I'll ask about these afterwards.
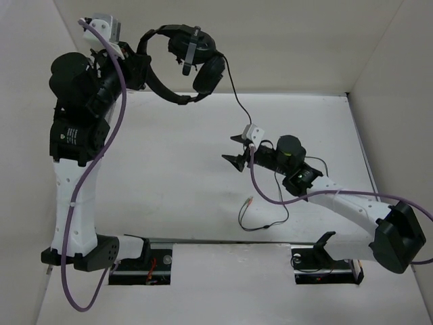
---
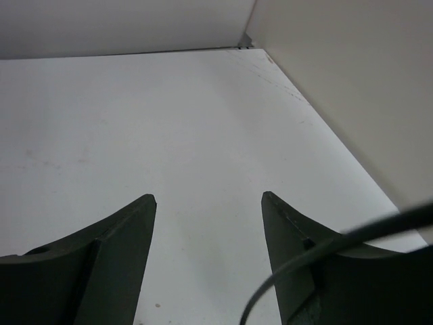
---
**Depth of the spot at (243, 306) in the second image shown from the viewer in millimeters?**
I'd estimate 353 mm.

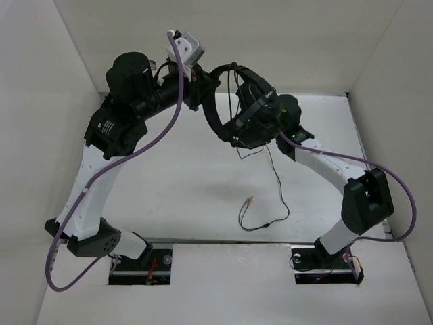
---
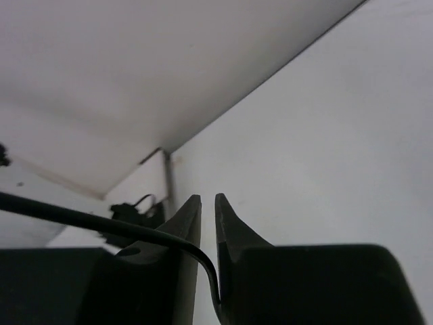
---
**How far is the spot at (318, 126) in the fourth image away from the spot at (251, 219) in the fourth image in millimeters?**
213 mm or so.

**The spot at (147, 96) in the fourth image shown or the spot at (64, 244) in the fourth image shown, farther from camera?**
Probably the spot at (64, 244) in the fourth image shown.

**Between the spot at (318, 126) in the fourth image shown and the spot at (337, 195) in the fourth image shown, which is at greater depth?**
My answer is the spot at (318, 126) in the fourth image shown.

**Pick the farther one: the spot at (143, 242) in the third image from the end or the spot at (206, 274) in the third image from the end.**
The more distant is the spot at (206, 274) in the third image from the end.

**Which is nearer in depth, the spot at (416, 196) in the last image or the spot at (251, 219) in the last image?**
The spot at (416, 196) in the last image is the nearer one.

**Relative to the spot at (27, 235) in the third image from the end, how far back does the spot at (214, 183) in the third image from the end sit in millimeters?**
Roughly 118 mm.

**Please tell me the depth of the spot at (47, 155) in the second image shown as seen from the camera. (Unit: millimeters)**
That's 417 mm.

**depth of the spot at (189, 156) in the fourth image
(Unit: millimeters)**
Roughly 708 mm from the viewpoint.

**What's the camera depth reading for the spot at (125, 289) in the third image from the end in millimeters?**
Looks like 102 mm.

